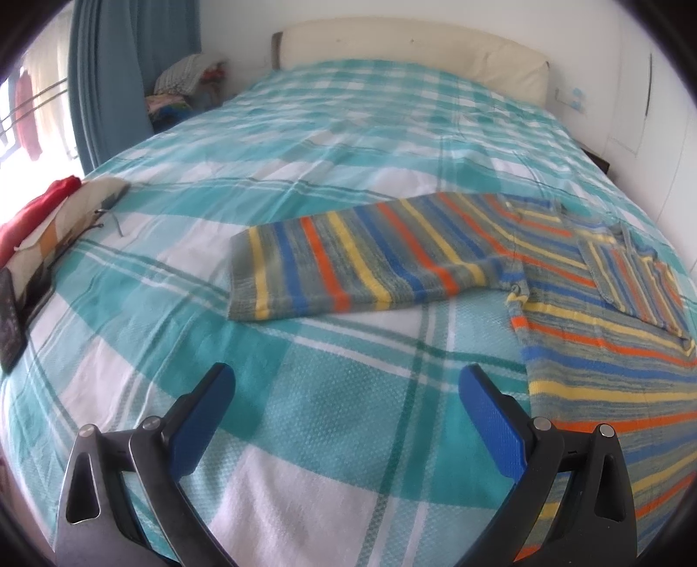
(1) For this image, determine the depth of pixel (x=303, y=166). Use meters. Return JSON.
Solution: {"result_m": 0.346}
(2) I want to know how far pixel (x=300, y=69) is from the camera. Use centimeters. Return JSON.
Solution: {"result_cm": 116.1}
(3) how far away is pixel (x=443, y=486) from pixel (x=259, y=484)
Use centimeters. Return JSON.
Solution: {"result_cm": 9.4}
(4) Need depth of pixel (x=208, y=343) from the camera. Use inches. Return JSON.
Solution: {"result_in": 6.3}
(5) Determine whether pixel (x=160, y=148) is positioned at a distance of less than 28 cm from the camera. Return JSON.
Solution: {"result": false}
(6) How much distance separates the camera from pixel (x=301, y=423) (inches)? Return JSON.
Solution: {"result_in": 5.1}
